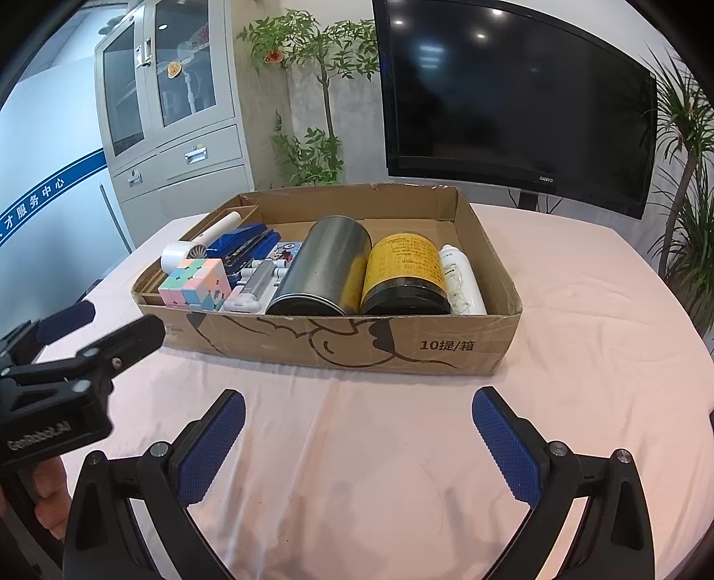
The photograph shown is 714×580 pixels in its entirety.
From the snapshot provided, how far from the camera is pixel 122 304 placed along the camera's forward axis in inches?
16.25

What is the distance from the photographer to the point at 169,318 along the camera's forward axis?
27.9 centimetres

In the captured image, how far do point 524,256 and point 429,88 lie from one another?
0.594 metres

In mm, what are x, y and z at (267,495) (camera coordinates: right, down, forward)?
(-78, 168, 190)

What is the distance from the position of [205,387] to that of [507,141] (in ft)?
3.145

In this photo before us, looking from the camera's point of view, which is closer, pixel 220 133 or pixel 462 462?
pixel 462 462

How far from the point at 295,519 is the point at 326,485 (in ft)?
0.141

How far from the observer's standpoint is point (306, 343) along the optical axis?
262mm

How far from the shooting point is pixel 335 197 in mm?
514

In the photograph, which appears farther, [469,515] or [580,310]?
[580,310]

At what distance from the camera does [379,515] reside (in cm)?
17.6

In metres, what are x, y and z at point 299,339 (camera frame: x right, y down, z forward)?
(-0.054, 0.034, 0.258)

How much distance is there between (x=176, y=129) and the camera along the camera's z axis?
0.742 m

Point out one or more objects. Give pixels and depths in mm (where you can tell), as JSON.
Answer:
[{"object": "white bottle", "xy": [460, 277]}, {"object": "yellow-labelled jar", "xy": [404, 272]}, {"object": "pastel puzzle cube", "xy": [194, 283]}, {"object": "large black monitor", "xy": [518, 98], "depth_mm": 542}, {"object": "steel canister", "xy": [324, 268], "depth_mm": 277}, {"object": "shallow cardboard box", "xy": [339, 348], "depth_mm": 260}]

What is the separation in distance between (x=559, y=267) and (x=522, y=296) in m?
0.166

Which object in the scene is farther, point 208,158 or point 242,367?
point 208,158

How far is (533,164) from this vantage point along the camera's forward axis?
0.659 meters

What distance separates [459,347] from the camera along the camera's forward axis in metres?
0.239
